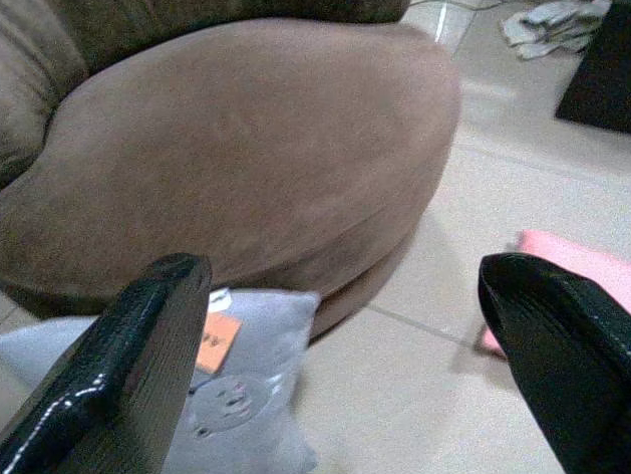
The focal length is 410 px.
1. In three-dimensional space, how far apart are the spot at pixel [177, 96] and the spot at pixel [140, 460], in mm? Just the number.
546
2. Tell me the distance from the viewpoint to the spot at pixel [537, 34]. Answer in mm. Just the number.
1343
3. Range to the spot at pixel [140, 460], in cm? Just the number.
6.6
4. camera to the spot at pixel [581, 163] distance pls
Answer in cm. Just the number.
99.4
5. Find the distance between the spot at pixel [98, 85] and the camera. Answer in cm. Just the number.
61.3
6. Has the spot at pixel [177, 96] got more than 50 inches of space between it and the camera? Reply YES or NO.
NO
